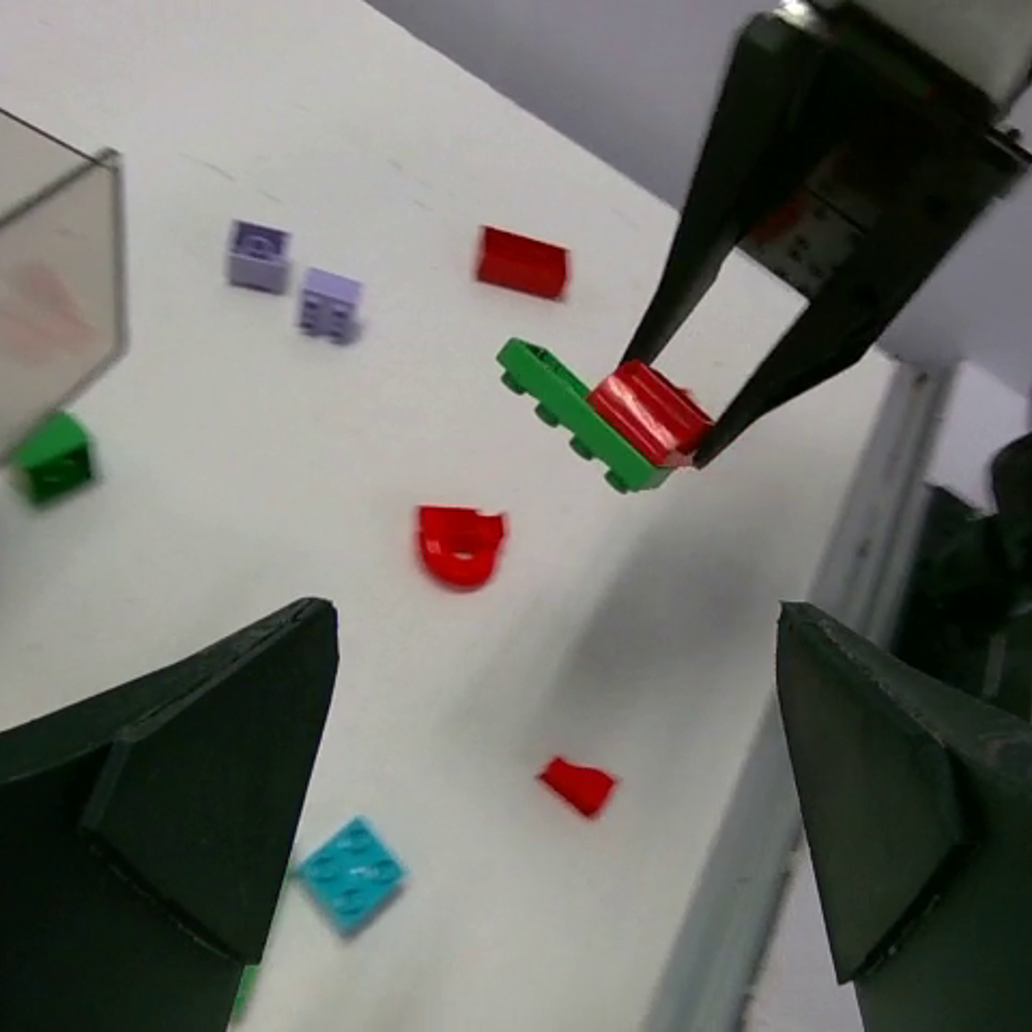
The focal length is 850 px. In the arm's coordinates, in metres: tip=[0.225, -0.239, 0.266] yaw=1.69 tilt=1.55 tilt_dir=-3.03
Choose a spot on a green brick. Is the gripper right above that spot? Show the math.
Green brick: at (534, 370)
Spot straight below the gripper: (354, 917)
Error right in the picture ≈ 0.009 m
Error up in the picture ≈ 0.124 m
Picture right, in the arm's axes = (cos(yaw), sin(yaw)) = (cos(1.69), sin(1.69)) = (-0.119, 0.993)
Picture up, in the arm's axes = (-sin(yaw), cos(yaw)) = (-0.993, -0.119)
Move = error right × picture right + error up × picture up = 0.009 × (-0.119, 0.993) + 0.124 × (-0.993, -0.119) = (-0.124, -0.006) m
New position = tip + move = (0.225, -0.239) + (-0.124, -0.006) = (0.101, -0.245) m
Distance to move = √((-0.124)² + (-0.006)²) = 0.124 m
Lined up (within 0.02 m)? 0.124 ≥ 0.02, so no
